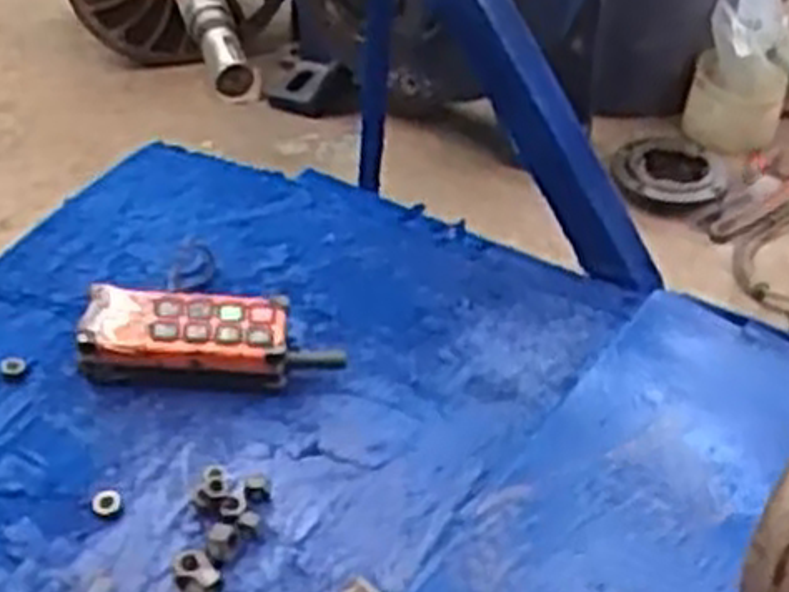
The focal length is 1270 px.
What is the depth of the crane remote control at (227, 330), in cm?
97.9
